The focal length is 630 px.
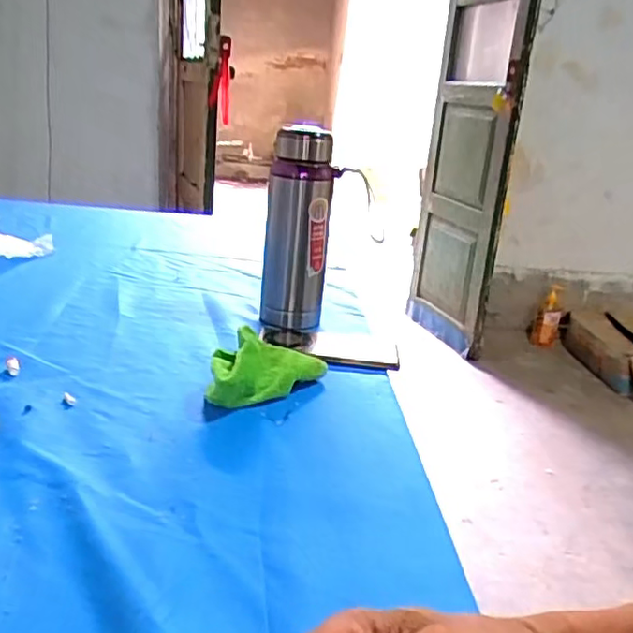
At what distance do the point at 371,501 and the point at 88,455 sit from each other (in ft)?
0.703

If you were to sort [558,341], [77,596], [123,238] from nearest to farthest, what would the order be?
[77,596], [123,238], [558,341]

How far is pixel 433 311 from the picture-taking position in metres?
2.450

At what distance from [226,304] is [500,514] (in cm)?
95.0

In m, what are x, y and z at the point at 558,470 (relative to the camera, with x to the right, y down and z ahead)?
(0.625, 0.398, 1.616)

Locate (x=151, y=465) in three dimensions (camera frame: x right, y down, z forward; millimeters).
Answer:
(-124, 112, 469)

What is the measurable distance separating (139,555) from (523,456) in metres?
1.470

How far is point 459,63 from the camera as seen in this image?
2370mm

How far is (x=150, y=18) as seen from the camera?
6.838 ft

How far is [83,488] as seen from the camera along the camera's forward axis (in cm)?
42.3

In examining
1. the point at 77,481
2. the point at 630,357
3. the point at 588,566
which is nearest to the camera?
the point at 77,481

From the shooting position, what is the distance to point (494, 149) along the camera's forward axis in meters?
1.920

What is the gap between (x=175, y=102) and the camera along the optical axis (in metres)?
2.332

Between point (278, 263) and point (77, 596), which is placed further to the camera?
point (278, 263)

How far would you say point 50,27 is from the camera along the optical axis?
204.1 cm

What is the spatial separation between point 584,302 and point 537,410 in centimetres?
64.0

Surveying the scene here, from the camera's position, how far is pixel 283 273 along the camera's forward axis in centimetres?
74.8

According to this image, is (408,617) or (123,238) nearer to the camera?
(408,617)

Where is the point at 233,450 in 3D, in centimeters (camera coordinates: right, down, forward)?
(-6.6, 10.6, 49.5)

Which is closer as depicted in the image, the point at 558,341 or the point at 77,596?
the point at 77,596

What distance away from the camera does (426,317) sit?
245.6cm

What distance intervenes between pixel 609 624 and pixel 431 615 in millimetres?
81

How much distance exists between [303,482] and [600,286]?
222.5cm
